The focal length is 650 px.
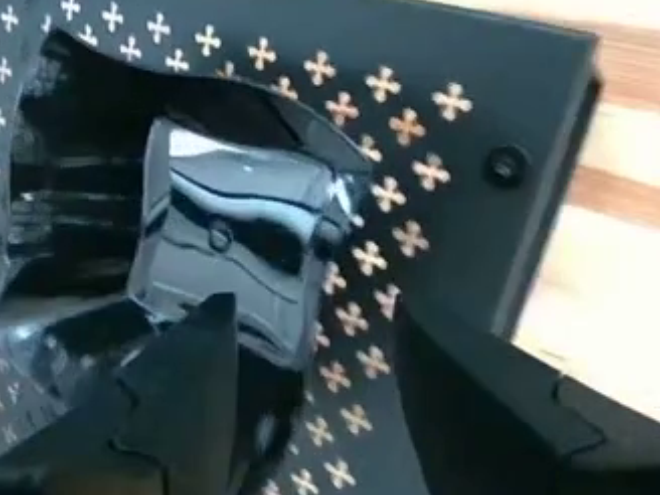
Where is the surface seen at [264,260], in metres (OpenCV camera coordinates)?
(-0.015, 0.003, 0.143)

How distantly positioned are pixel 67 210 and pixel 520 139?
0.11 m

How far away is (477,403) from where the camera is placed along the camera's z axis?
76 mm

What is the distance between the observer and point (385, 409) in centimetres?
16.2

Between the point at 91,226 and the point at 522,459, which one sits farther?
the point at 91,226

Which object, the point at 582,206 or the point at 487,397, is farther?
the point at 582,206

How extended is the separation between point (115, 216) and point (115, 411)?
97mm

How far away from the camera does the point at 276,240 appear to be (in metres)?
0.14

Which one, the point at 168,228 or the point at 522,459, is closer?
the point at 522,459

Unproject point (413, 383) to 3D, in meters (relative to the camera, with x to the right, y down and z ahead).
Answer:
(0.012, 0.020, 0.098)

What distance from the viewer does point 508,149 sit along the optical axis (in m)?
0.14

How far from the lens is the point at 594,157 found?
27.6 cm

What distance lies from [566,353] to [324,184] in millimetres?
193

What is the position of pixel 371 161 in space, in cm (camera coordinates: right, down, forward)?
(0.9, -2.0, 15.0)

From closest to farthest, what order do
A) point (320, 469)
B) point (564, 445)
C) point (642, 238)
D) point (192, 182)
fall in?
point (564, 445), point (192, 182), point (320, 469), point (642, 238)

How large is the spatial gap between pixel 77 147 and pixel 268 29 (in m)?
0.06

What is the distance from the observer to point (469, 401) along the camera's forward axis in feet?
0.26

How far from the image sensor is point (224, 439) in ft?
0.30

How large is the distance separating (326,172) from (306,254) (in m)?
0.02

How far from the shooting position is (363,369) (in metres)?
0.16

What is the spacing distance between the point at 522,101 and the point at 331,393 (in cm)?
8.3

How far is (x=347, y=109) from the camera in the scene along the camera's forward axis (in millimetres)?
151

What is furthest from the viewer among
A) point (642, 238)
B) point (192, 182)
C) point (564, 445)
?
point (642, 238)
